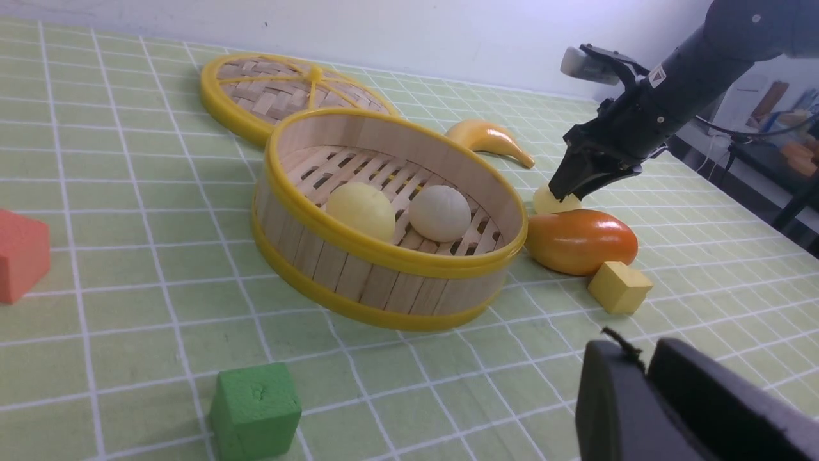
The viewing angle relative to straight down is 58°.
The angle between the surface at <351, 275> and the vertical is 2°.
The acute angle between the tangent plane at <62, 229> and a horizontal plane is 0°.
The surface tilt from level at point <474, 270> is 84°.
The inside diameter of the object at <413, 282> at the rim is 21cm.
